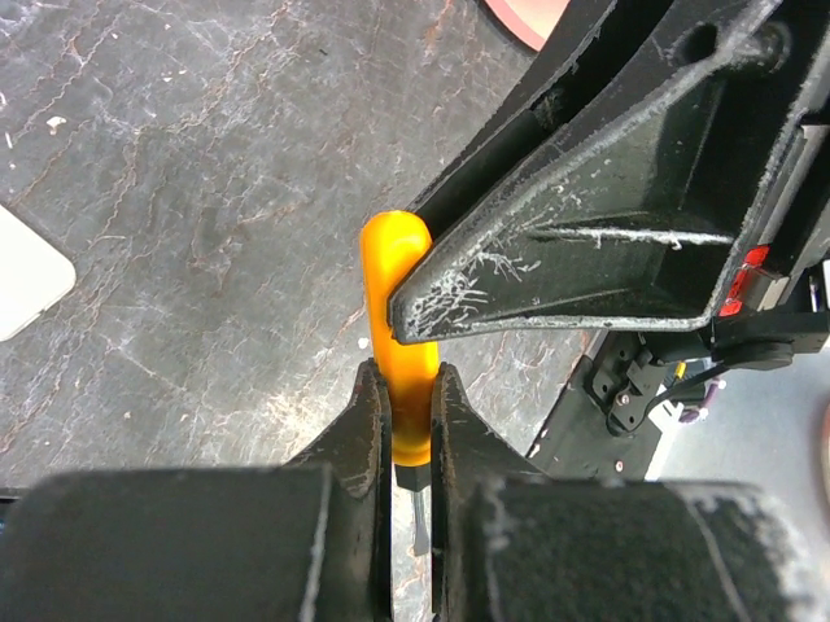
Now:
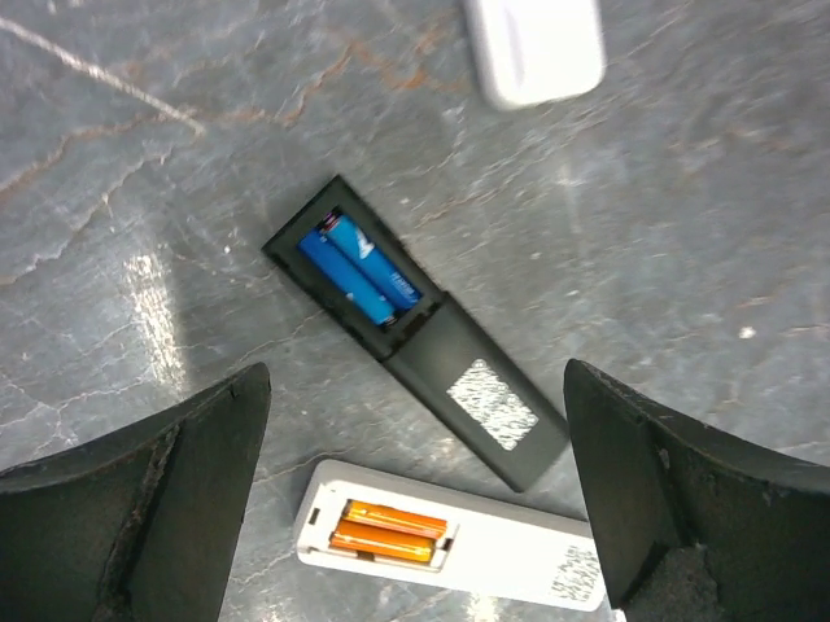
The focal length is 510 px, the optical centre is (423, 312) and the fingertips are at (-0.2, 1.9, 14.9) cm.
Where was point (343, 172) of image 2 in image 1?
out of view
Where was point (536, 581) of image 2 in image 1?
out of view
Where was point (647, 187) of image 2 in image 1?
[193, 305]
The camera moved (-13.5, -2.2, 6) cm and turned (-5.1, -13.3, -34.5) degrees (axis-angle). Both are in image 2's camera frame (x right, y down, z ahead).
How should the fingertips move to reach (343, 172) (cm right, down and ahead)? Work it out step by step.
In image 1: out of view, so can't triangulate
Depth by eye ~ 19.0 cm
Right of the camera = (x - centre x) * depth / focal length = (343 - 423) * 19.0 / 510 = -3.0 cm
Down from the camera = (y - centre y) * depth / focal length = (172 - 312) * 19.0 / 510 = -5.2 cm
From the fingertips = (right, down, depth) - fingertips = (-3.0, -5.2, 19.0) - (-0.2, 1.9, 14.9) = (-2.8, -7.1, 4.1) cm
Between the fingers? no
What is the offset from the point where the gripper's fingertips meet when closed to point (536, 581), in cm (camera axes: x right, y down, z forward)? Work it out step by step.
In image 1: out of view, so can't triangulate
Depth by eye ~ 22.3 cm
Right of the camera = (x - centre x) * depth / focal length = (536 - 423) * 22.3 / 510 = 4.9 cm
Down from the camera = (y - centre y) * depth / focal length = (581 - 312) * 22.3 / 510 = 11.8 cm
From the fingertips = (right, down, depth) - fingertips = (4.9, 11.8, 22.3) - (-0.2, 1.9, 14.9) = (5.1, 9.9, 7.4) cm
Between the fingers? no
